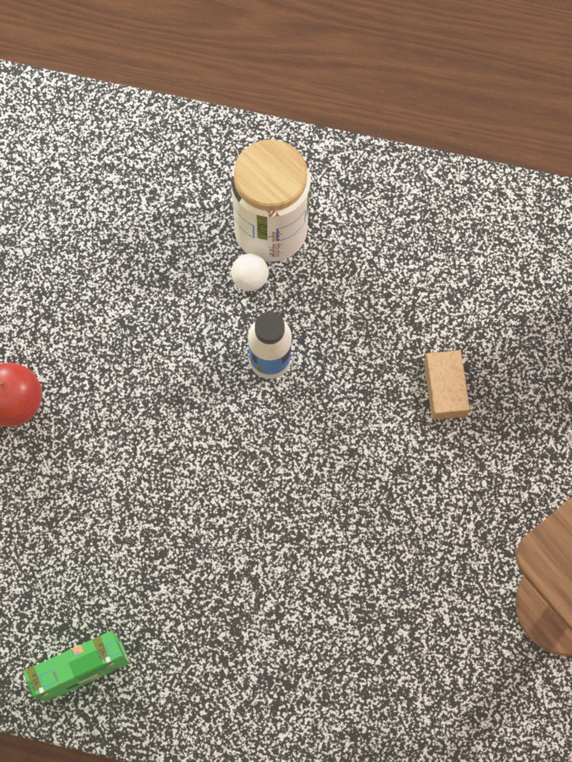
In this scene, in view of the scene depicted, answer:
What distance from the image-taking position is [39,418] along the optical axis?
1.355 metres

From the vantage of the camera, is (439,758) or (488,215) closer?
(439,758)

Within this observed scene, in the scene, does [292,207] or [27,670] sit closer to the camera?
[27,670]

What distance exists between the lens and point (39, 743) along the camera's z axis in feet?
6.266

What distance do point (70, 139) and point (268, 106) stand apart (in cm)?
83.1

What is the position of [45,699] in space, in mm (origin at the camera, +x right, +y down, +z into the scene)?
(-233, 309, 1250)

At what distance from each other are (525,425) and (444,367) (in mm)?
106

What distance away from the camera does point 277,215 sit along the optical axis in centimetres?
129.3

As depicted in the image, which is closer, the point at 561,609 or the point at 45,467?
the point at 561,609

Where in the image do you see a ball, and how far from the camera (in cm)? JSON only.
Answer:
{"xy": [249, 272], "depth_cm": 136.5}

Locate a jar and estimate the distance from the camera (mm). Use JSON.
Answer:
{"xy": [270, 199], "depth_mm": 1277}

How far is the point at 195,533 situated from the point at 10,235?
0.392m

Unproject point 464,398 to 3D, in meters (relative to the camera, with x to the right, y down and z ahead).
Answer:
(0.185, 0.018, 1.339)

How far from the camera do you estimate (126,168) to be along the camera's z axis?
144.3cm

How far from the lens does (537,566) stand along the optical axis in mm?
1028

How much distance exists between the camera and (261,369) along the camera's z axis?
1.345 meters

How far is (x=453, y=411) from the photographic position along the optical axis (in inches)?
52.58

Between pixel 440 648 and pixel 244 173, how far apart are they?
51.2 cm

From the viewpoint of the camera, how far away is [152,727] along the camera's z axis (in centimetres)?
126.2
